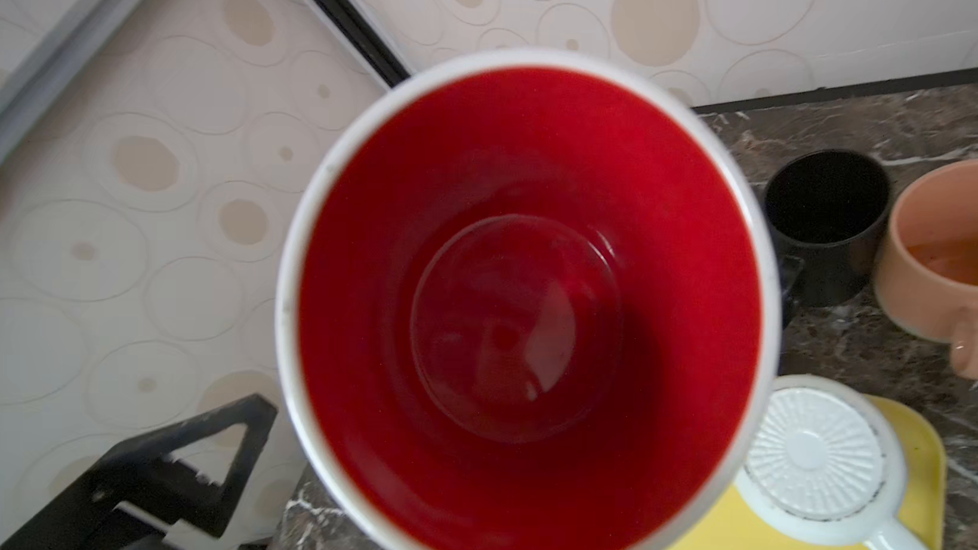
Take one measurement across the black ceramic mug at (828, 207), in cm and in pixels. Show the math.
True span ~ 11.5 cm
Edge pixels: (818, 151), (846, 299)
Apparent span = sqrt((846 - 818)**2 + (299 - 151)**2) = 151 px
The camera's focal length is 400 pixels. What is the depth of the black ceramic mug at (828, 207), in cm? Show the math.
Depth = focal length * true span / apparent span = 400 * 11.5 / 151 = 30.5 cm
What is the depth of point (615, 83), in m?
0.072
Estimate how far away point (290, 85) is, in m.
0.582
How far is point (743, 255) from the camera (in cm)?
7.0
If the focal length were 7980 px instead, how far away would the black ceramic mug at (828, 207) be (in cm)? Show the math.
Depth = focal length * true span / apparent span = 7980 * 11.5 / 151 = 607.7 cm
